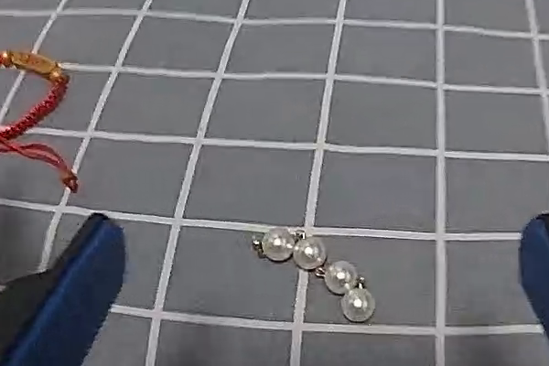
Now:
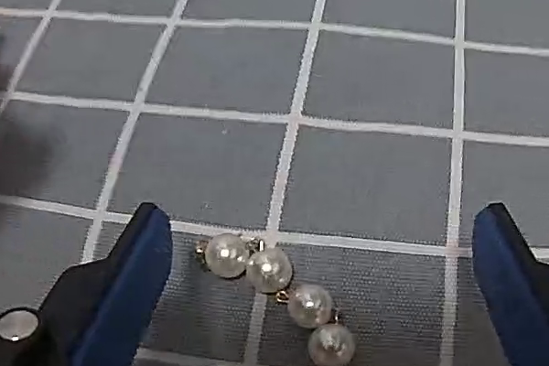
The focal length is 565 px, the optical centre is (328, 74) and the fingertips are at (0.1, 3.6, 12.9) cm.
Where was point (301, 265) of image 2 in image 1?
[332, 250]
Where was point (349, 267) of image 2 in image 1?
[368, 249]
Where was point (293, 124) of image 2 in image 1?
[319, 150]
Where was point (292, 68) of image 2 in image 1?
[315, 108]
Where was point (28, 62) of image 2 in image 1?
[103, 108]
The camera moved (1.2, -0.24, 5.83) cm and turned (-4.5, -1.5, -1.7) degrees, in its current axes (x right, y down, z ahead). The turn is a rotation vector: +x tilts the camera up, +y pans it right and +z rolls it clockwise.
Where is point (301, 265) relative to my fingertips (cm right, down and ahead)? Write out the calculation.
In image 1: (332, 250)
Lens distortion: small
Without the rotation = (332, 250) rotated by (4.5, 1.5, 1.7) degrees = (342, 203)
Shift in y = 203 − 265 = -62 px
Pixels from centre = 203 − 74 = 129 px
Depth = (focal length × move down − pixels from centre × move ahead) ÷ shift = (565 × (-0.24) − 129 × 5.83) ÷ (-62) = (-135.6 − 752.07) ÷ (-62) = -887.67 ÷ (-62) = 14.3 cm
Right of the camera ≈ -0.7 cm
Down from the camera ≈ 5.1 cm
Offset = (right, down, depth) − fingertips = (-0.7, 5.1, 14.3) − (0.1, 3.6, 12.9) = (-0.8, 1.5, 1.4) cm
Would closing now pinch that exact spot? maybe
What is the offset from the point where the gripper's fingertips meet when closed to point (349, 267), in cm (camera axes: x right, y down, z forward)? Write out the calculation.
In image 1: (368, 249)
Lens distortion: small
Without the rotation = (368, 249) rotated by (4.5, 1.5, 1.7) degrees = (377, 203)
Shift in y = 203 − 267 = -64 px
Pixels from centre = 203 − 74 = 129 px
Depth = (focal length × move down − pixels from centre × move ahead) ÷ shift = (565 × (-0.24) − 129 × 5.83) ÷ (-64) = (-135.6 − 752.07) ÷ (-64) = -887.67 ÷ (-64) = 13.9 cm
Right of the camera ≈ 0.5 cm
Down from the camera ≈ 5.0 cm
Offset = (right, down, depth) − fingertips = (0.5, 5.0, 13.9) − (0.1, 3.6, 12.9) = (0.4, 1.4, 1.0) cm
Would closing now pinch that exact spot? maybe
